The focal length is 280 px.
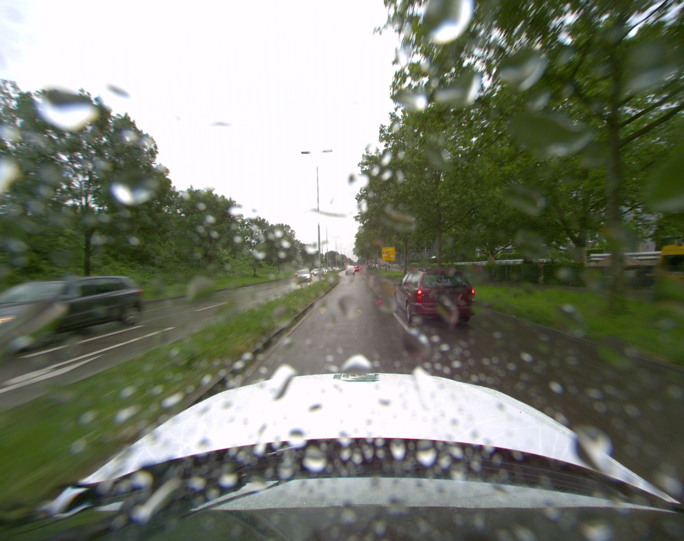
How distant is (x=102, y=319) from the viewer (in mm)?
8203

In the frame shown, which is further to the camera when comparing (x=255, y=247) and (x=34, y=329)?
(x=255, y=247)

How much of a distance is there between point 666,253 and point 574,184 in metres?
6.98

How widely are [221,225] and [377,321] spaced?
88.5ft

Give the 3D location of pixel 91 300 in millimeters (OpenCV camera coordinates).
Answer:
(-6780, 807, 7906)

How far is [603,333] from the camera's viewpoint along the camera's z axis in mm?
5083

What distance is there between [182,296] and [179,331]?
1566 centimetres

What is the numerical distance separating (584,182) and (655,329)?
24.7 feet

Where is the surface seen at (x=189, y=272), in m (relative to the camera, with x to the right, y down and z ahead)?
(-19.10, 0.29, 36.28)

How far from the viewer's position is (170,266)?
3514 centimetres

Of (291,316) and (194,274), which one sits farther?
(194,274)

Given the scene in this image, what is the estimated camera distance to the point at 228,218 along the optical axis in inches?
1252

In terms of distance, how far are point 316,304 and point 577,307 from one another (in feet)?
28.2

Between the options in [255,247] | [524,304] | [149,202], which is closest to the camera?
[524,304]

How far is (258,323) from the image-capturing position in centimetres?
586

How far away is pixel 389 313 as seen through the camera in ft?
29.6

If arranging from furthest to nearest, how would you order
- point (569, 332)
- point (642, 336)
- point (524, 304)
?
point (524, 304) > point (569, 332) > point (642, 336)

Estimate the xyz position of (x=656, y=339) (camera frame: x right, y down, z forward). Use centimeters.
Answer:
(519, 112, 444)

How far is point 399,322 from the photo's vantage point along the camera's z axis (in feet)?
24.0

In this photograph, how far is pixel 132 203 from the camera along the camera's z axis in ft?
52.9

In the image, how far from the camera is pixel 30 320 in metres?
6.69

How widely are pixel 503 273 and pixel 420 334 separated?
2307 centimetres

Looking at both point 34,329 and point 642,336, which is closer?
point 642,336
